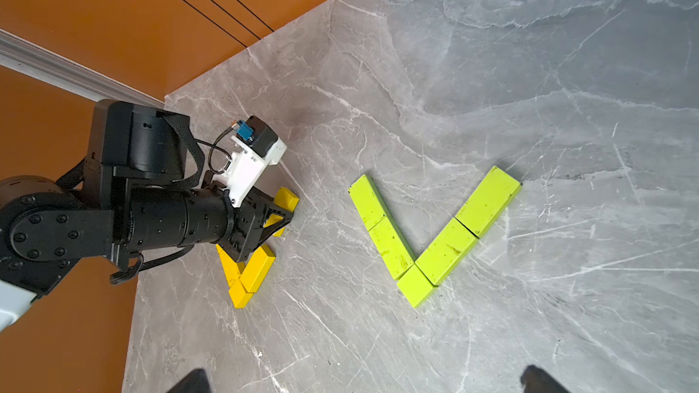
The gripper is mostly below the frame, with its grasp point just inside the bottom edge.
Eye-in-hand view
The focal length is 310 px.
jaw tip to the yellow brick at [287, 199] distance: 38.3 cm
